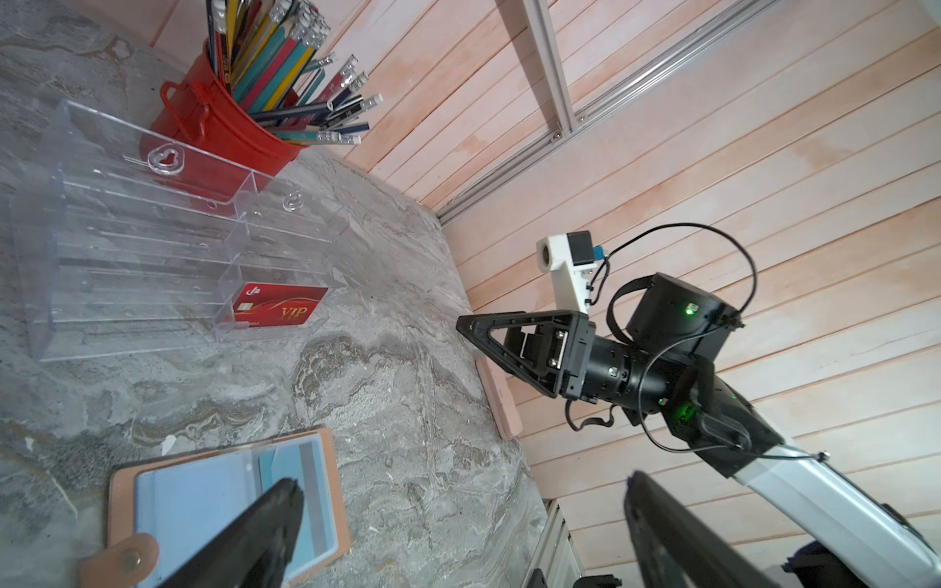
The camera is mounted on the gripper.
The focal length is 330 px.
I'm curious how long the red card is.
~7.8 centimeters
